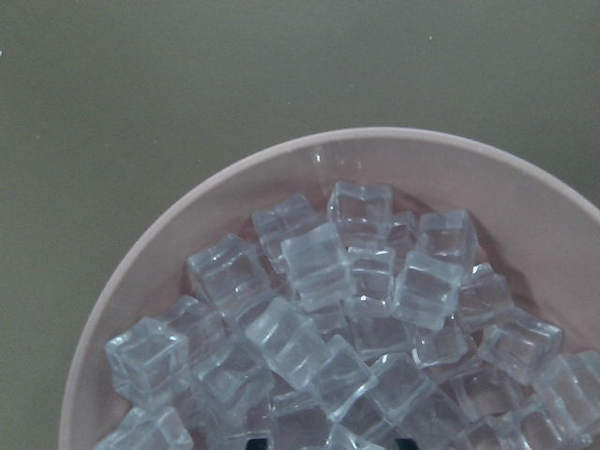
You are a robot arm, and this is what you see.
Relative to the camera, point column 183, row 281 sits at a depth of 7 in.
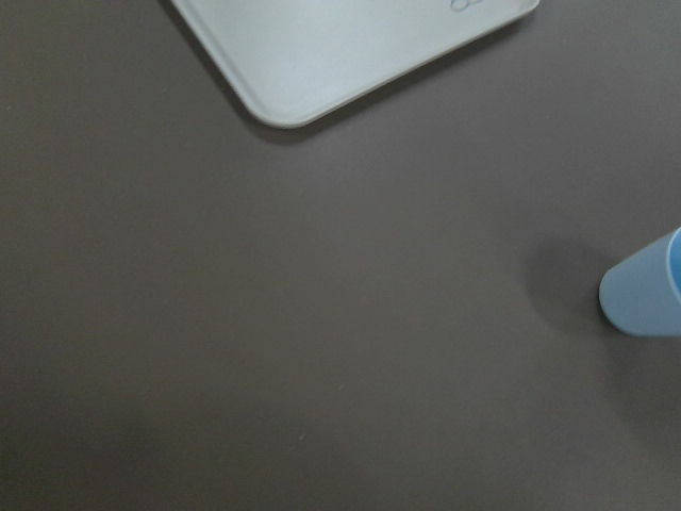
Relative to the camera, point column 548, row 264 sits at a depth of 15 in.
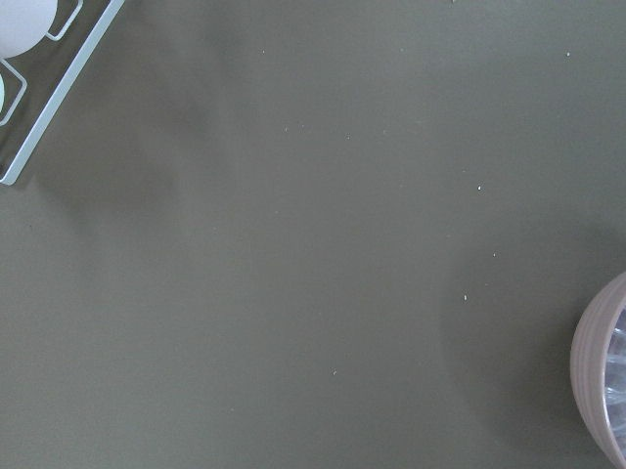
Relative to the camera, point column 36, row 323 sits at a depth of 15 in.
